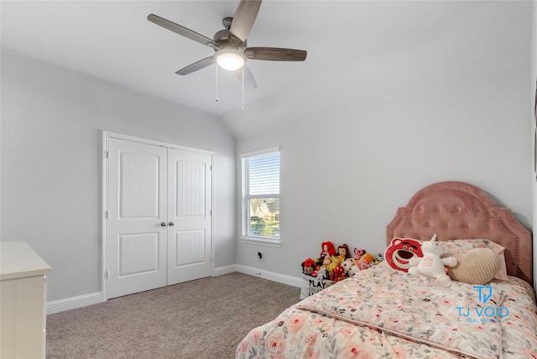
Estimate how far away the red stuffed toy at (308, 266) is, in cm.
342.4
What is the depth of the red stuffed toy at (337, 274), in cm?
312.7
